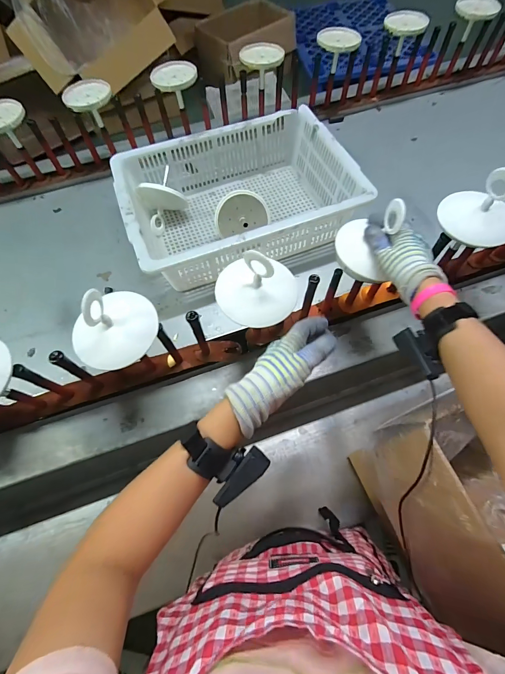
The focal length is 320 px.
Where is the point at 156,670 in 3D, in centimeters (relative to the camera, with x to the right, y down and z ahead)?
(-7.0, 24.5, 23.4)

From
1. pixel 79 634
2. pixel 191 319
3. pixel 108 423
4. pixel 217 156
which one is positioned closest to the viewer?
pixel 79 634

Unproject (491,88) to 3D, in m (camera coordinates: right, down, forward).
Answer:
(0.716, -0.745, 0.956)

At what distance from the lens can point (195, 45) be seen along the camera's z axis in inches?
85.37

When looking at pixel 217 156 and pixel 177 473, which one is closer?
pixel 177 473

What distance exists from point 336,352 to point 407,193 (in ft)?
2.61

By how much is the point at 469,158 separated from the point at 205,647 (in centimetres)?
136.7

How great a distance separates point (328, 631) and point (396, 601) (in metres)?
0.10

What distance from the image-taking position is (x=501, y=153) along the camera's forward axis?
3.362 ft

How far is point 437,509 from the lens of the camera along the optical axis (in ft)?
1.27

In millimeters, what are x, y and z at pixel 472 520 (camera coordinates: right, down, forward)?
(240, 200, 348)

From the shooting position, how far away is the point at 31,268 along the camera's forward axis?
764mm

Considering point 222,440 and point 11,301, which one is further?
point 11,301

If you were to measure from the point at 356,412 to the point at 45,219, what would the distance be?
92.9 centimetres

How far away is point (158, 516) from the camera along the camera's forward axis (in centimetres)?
31.1

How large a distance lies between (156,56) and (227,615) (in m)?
2.60

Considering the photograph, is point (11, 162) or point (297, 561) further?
point (11, 162)

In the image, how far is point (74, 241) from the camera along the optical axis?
0.79 m

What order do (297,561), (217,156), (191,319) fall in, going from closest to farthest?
(297,561), (191,319), (217,156)

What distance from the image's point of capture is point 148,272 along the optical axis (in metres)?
0.59

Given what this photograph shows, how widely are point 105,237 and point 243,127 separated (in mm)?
429

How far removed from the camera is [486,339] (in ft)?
1.11

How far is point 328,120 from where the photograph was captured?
36.95 inches
